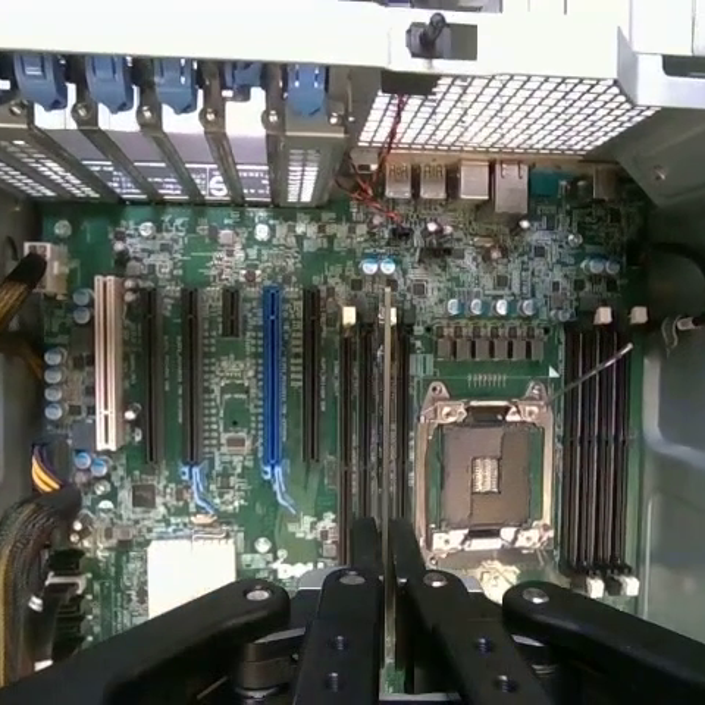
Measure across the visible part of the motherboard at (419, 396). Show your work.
Physical size ≈ 32.2 cm
Endpoints: (44, 424), (639, 380)
Apparent size = sqrt((639 - 44)^2 + (424 - 380)^2) = 597 px
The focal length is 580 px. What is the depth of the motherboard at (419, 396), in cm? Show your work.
Distance from the camera = focal length * physical size / apparent size = 580 * 32.2 / 597 = 31.3 cm
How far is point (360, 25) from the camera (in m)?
0.15
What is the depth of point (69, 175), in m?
0.24
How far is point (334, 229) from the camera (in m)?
0.30
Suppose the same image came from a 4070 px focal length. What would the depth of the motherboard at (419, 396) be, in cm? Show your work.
Distance from the camera = focal length * physical size / apparent size = 4070 * 32.2 / 597 = 219.5 cm
